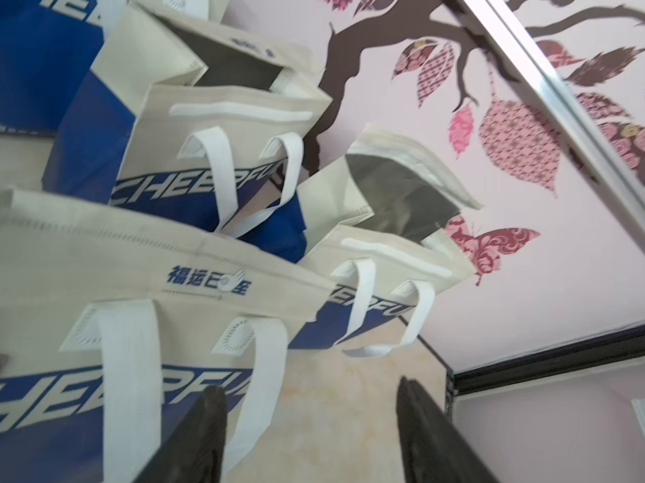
Q1. how much distance between gripper fingers and the white handle located at column 130, row 388
Report lengths in m. Digits only.
A1. 0.109

